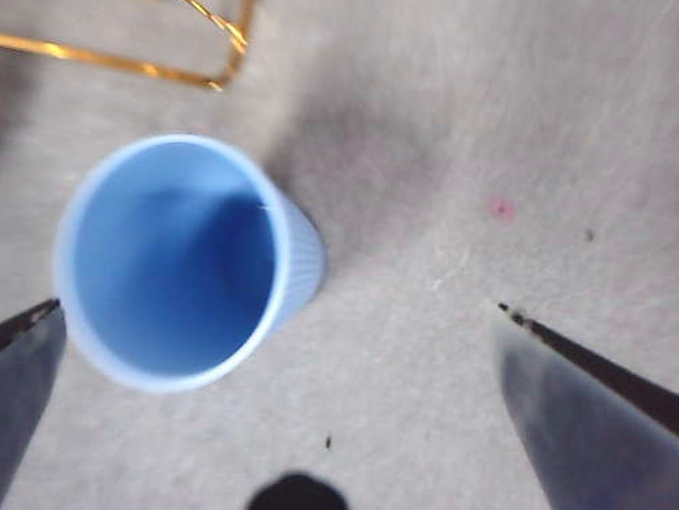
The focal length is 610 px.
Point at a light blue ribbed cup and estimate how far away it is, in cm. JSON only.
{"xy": [186, 257], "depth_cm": 28.4}
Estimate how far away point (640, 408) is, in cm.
9.0
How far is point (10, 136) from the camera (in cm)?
35.9
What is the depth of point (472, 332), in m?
0.274
